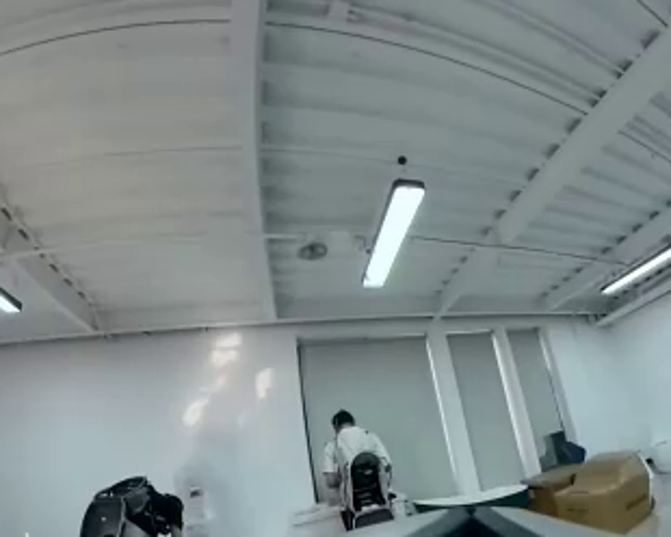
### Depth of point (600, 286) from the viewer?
334.1 centimeters.

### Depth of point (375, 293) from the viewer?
353.9 centimeters.

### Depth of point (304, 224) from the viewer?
251.7 centimeters.

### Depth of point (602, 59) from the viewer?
123.6 centimeters.

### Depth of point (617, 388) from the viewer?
331.9 centimeters.

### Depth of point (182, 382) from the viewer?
319.7 centimeters.

